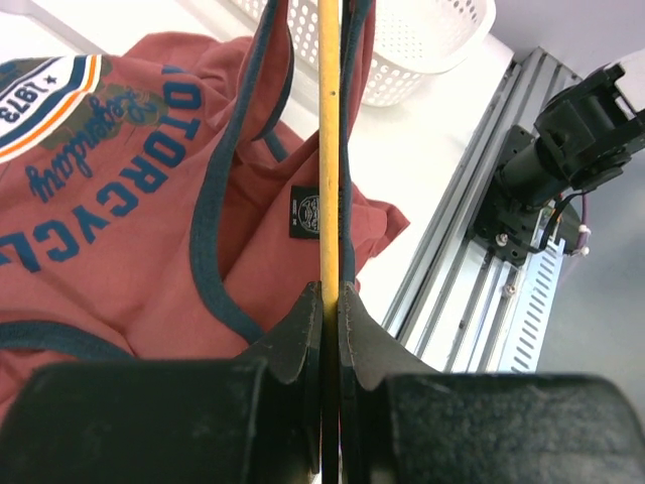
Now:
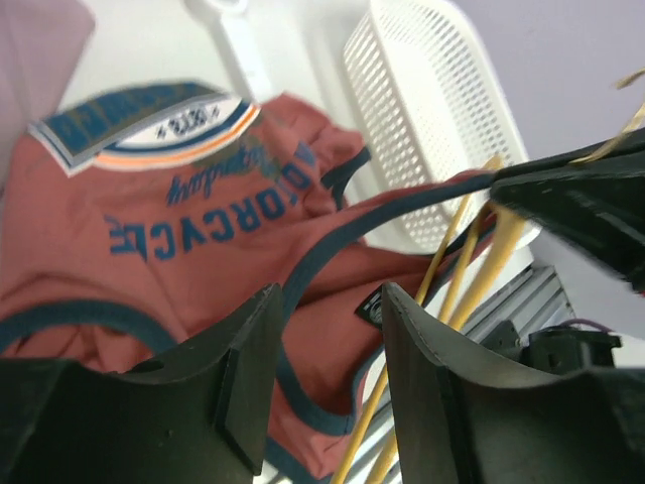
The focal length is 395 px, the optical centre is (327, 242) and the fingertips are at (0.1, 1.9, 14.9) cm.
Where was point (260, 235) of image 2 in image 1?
[169, 188]
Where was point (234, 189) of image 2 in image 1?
[115, 153]
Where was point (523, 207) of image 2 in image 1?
out of view
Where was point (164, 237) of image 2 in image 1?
[56, 236]
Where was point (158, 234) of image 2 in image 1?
[46, 235]
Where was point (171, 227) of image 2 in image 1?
[62, 222]
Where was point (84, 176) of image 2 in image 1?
out of view
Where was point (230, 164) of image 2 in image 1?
[92, 129]
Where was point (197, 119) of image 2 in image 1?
[28, 96]
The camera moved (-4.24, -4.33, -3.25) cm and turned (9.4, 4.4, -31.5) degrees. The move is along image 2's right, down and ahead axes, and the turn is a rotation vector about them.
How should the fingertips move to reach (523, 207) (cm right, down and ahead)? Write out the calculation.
Same point in image 1: out of view, so can't triangulate
Estimated depth ~ 20.9 cm
Right of the camera = (x - centre x) * depth / focal length = (523 - 327) * 20.9 / 395 = 10.4 cm
Down from the camera = (y - centre y) * depth / focal length = (207 - 242) * 20.9 / 395 = -1.9 cm
Offset = (right, down, depth) - fingertips = (10.4, -1.9, 20.9) - (0.1, 1.9, 14.9) = (10.3, -3.8, 6.0) cm
Is that point where the fingertips would close? no
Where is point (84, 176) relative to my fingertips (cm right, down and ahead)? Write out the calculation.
Same point in image 1: out of view, so can't triangulate
Estimated depth ~ 24.3 cm
Right of the camera ~ -15.2 cm
Down from the camera ~ -4.1 cm
Offset = (right, down, depth) - fingertips = (-15.2, -4.1, 24.3) - (0.1, 1.9, 14.9) = (-15.3, -6.0, 9.4) cm
Is that point where the fingertips would close? no
